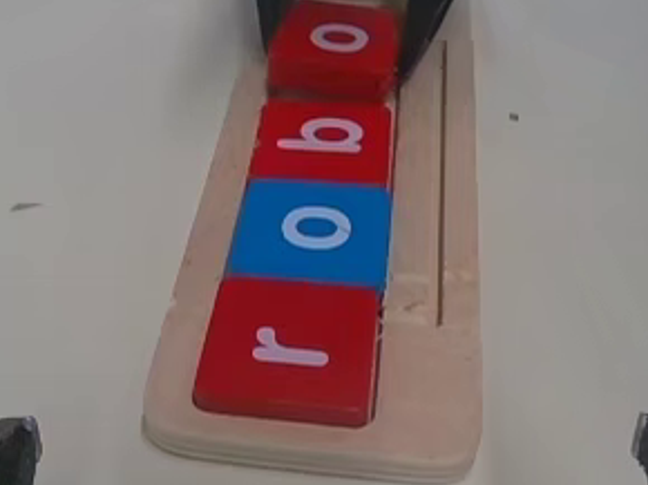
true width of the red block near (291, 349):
3.3cm
